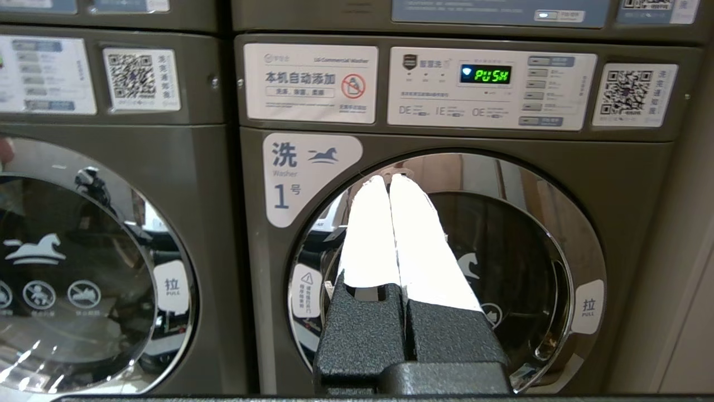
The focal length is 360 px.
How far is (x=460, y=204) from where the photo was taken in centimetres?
56.2

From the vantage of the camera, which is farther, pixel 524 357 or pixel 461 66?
pixel 524 357

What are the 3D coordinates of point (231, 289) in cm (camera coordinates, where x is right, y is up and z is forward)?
(-23.4, -16.2, 66.7)

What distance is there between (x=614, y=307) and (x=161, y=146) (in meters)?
0.813

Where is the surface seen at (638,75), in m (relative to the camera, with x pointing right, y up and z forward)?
(0.389, 0.176, 0.500)

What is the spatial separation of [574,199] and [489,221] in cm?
13.5

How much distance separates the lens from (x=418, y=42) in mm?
479

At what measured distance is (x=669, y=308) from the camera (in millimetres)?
625

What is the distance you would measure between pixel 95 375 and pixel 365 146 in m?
0.672

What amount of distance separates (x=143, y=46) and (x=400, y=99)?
0.372 meters

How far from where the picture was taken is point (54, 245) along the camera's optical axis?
613 mm

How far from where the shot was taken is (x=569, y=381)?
0.658m

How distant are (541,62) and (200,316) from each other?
2.257 feet

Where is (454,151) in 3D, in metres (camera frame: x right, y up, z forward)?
(0.140, 0.073, 0.529)

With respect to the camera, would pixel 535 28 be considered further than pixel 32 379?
No

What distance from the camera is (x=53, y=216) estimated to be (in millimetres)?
596

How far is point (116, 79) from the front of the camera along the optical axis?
1.718 feet

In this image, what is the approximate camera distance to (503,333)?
25.09 inches

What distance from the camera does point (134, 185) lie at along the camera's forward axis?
575mm

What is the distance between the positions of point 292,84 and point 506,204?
1.203 ft
